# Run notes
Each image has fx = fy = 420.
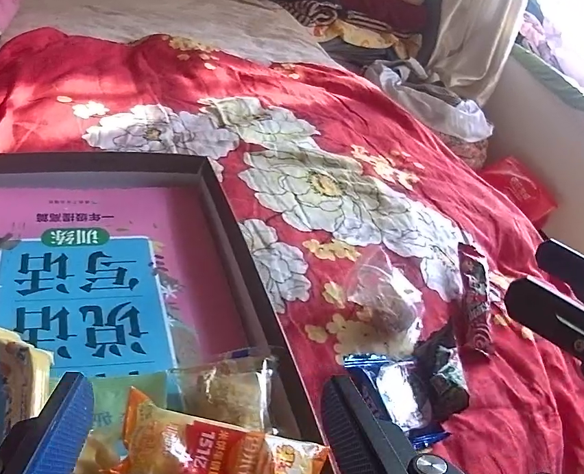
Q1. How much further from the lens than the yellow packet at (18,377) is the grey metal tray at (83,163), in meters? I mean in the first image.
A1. 0.145 m.

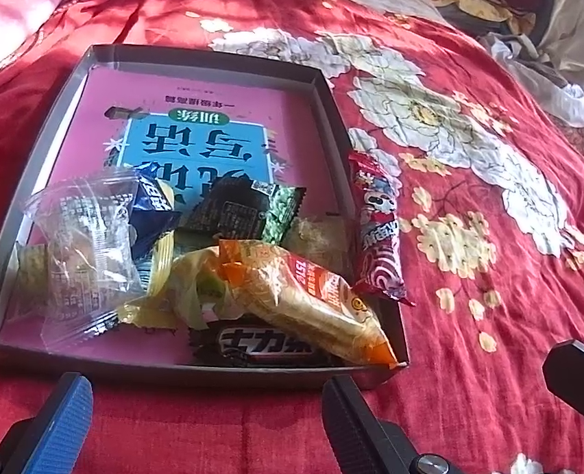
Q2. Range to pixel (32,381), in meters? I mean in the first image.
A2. 0.166 m.

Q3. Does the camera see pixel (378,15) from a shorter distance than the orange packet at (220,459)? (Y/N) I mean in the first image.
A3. N.

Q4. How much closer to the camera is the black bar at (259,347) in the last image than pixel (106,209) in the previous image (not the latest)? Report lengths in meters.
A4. 0.102 m.

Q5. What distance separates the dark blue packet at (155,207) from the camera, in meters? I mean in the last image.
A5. 0.210 m.

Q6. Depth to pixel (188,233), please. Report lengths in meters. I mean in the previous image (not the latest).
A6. 0.323 m.

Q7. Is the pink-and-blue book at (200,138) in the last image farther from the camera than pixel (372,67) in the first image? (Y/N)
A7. N.

